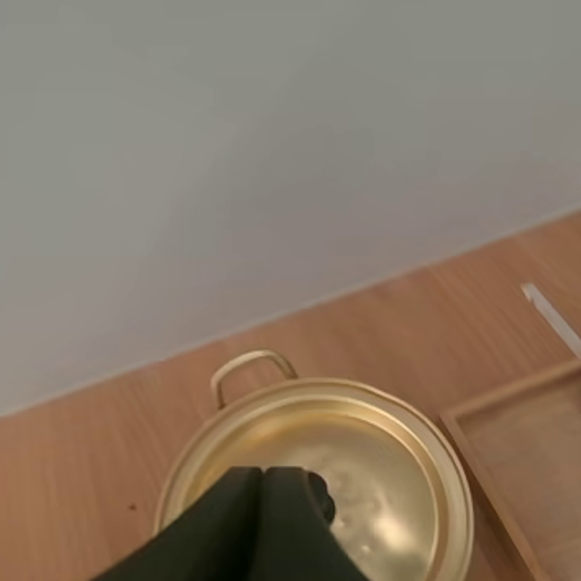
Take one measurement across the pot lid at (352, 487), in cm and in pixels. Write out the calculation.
Physical span ≈ 16.6 cm
Edges: (196, 435), (473, 528)
Apparent span = sqrt((473 - 196)^2 + (528 - 435)^2) = 292 px
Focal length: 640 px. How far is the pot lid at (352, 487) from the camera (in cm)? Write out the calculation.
Distance = focal length * physical span / apparent span = 640 * 16.6 / 292 = 36.4 cm
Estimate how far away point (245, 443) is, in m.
0.379
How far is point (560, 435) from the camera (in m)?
0.431
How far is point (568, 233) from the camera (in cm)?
56.2
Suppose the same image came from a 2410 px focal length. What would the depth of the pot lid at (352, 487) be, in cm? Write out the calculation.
Distance = focal length * physical span / apparent span = 2410 * 16.6 / 292 = 137.0 cm
